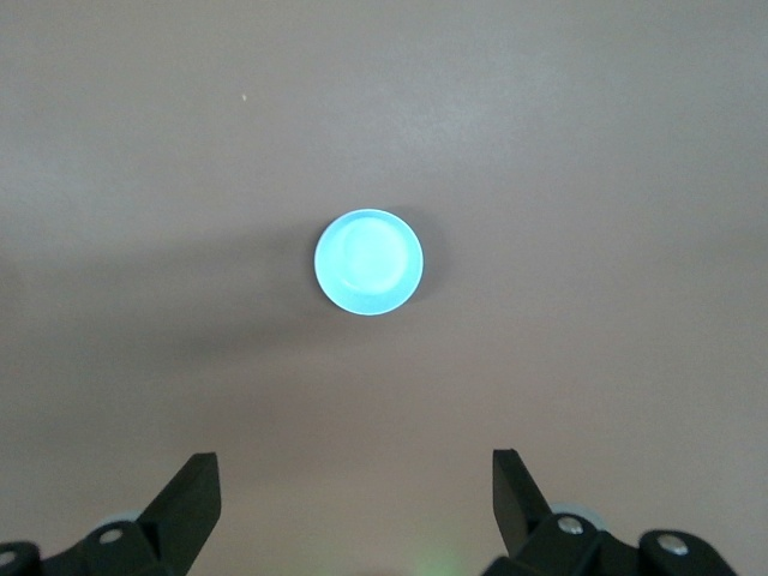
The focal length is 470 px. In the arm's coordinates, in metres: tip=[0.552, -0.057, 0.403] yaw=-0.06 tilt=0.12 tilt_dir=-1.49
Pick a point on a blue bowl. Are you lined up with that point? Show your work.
Blue bowl: at (369, 258)
Going straight down, the gripper lands at: (368, 261)
Gap right in the image ≈ 0.000 m
Gap up in the image ≈ 0.004 m
Image right, in the arm's axes = (cos(yaw), sin(yaw)) = (cos(-0.06), sin(-0.06)) = (0.998, -0.060)
Image up, in the arm's axes = (-sin(yaw), cos(yaw)) = (0.060, 0.998)
Move = gap right × image right + gap up × image up = 0.000 × (0.998, -0.060) + 0.004 × (0.060, 0.998) = (0.000, 0.004) m
Goal = tip + move = (0.552, -0.057) + (0.000, 0.004) = (0.552, -0.053) m
Distance to move = √(0.000² + 0.004²) = 0.004 m
Lined up (within 0.02 m)? 0.004 < 0.02, so yes
